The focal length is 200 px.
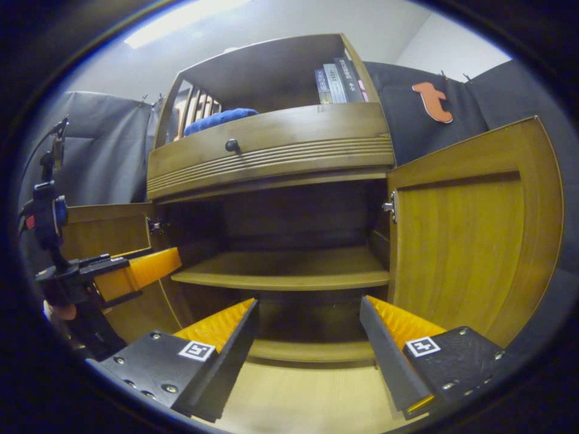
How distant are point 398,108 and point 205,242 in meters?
0.970

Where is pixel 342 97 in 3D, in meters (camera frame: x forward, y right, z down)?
(0.386, 0.124, -0.344)

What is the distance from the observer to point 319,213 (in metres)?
0.591

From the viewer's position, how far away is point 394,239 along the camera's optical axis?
10.05 inches

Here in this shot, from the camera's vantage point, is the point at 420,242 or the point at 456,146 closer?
the point at 456,146

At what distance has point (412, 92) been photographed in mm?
580

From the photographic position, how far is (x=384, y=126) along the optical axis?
272 millimetres

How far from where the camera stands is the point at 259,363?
446mm

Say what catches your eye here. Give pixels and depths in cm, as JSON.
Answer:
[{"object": "interior shelf", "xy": [288, 271], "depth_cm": 38.7}]

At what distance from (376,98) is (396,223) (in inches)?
11.30

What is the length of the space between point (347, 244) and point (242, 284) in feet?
1.124

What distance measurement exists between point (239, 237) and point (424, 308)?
1.952 feet

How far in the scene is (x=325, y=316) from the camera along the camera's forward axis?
56.1cm

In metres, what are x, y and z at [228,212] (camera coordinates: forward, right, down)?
(0.654, -0.216, -0.019)

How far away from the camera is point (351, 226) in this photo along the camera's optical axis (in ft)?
1.885

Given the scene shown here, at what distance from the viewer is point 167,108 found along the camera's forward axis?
1.348 feet

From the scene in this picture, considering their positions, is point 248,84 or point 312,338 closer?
point 312,338

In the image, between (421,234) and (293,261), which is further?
(293,261)
